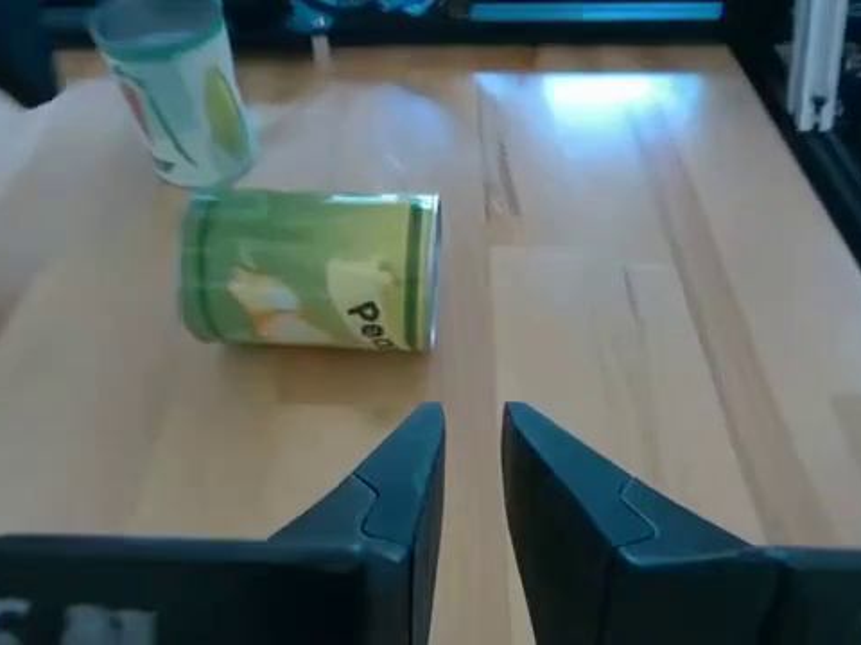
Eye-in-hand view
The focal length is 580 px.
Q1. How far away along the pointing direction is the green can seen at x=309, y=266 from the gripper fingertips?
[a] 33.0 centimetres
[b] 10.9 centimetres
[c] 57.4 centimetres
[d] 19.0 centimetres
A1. b

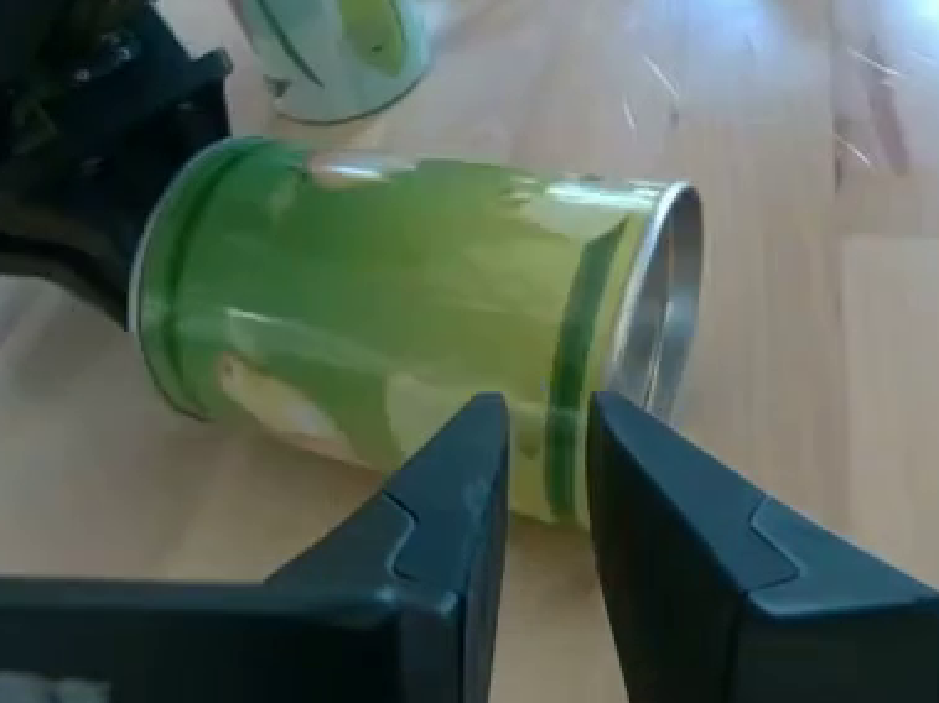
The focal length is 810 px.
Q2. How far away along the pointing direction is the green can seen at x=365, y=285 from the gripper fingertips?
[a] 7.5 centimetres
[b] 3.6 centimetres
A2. b

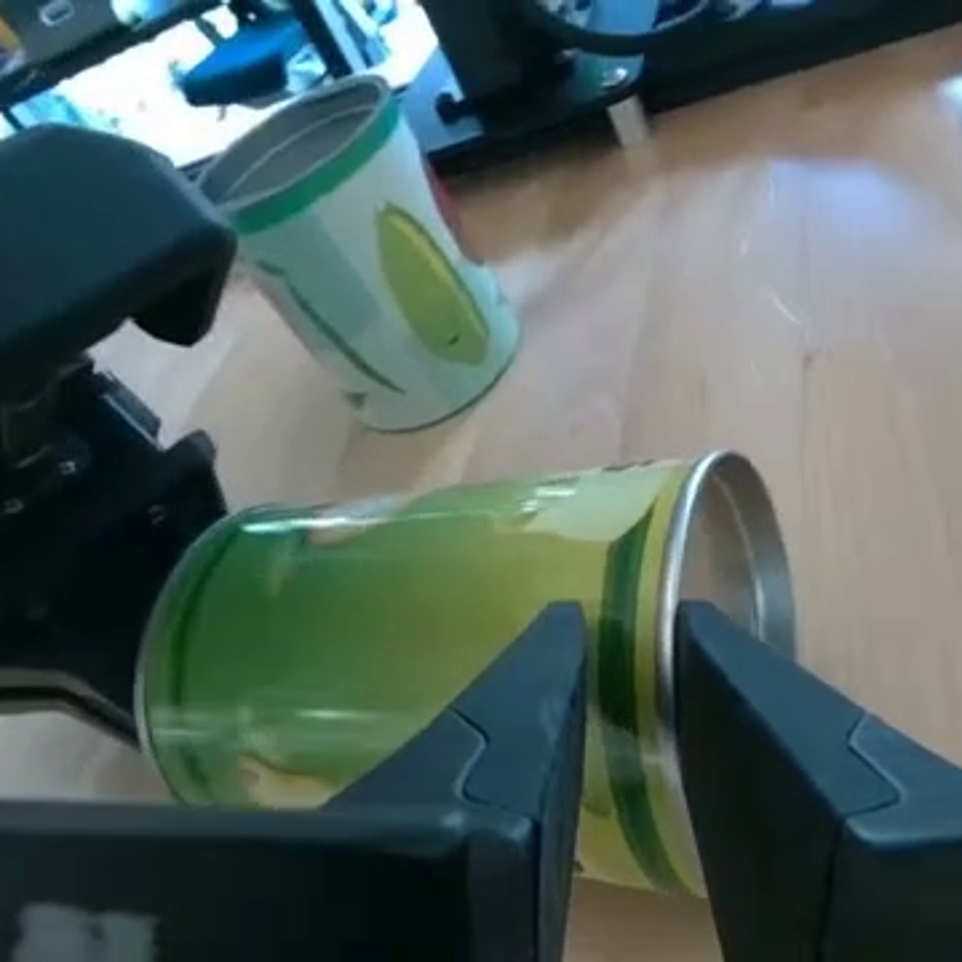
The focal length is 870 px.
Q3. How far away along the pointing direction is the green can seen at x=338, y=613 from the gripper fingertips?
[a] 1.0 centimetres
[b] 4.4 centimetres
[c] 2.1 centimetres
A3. c

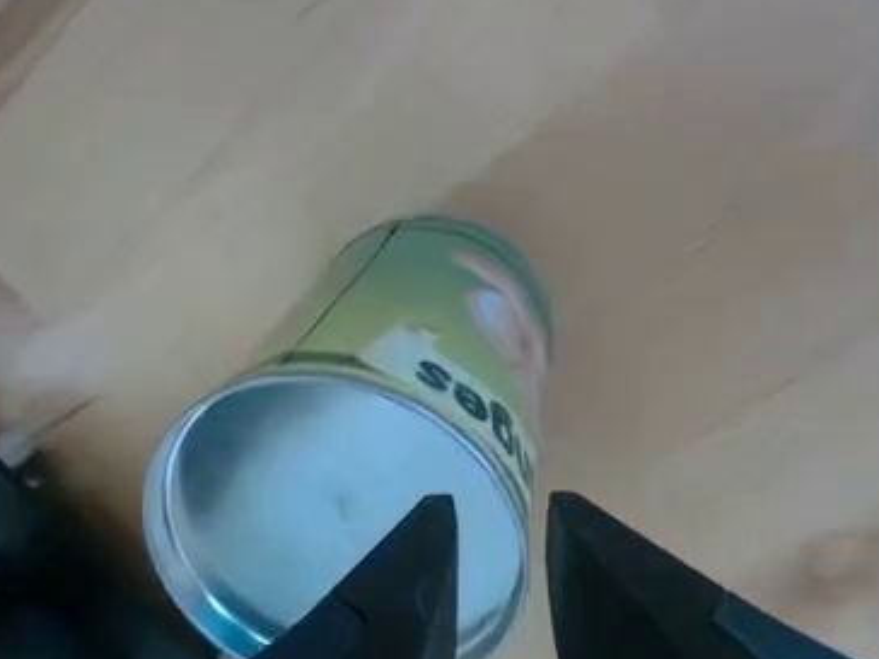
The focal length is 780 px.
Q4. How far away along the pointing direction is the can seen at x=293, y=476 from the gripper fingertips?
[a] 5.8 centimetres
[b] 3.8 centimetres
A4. b

